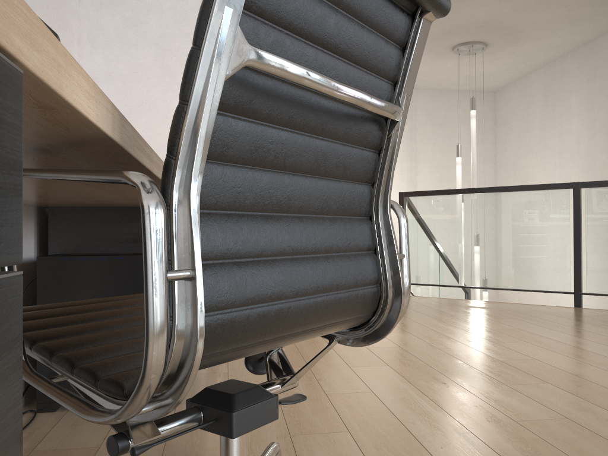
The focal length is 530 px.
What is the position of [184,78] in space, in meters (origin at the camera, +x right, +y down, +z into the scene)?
(-0.13, -0.16, 0.55)

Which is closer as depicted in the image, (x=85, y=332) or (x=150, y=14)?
(x=85, y=332)

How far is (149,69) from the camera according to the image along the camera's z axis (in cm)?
267

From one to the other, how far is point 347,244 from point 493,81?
7.22 metres

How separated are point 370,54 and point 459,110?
745 cm

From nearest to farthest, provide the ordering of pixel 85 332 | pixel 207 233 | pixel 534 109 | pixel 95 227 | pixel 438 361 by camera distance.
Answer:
1. pixel 207 233
2. pixel 85 332
3. pixel 95 227
4. pixel 438 361
5. pixel 534 109

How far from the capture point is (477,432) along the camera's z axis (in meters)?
1.58

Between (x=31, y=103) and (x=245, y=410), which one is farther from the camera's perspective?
(x=245, y=410)

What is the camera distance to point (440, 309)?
412 centimetres

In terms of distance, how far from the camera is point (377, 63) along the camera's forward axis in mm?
823

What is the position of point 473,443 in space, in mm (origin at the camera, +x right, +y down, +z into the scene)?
(482, 612, 1497)

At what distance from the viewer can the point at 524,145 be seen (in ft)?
23.2

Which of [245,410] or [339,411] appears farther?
[339,411]

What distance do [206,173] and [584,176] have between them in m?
6.23

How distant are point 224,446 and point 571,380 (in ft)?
5.90

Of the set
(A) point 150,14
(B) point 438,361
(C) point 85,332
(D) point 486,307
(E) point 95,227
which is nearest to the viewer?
(C) point 85,332

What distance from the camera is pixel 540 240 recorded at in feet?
14.4

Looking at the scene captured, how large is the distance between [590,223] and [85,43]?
12.4 ft

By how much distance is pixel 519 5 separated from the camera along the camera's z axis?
192 inches

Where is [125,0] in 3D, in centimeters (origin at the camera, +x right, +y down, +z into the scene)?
(-90, -114, 265)

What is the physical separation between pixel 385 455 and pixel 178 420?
0.83m

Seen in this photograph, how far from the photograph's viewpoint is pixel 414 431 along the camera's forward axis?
1.59 metres

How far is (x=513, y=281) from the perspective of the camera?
451 cm
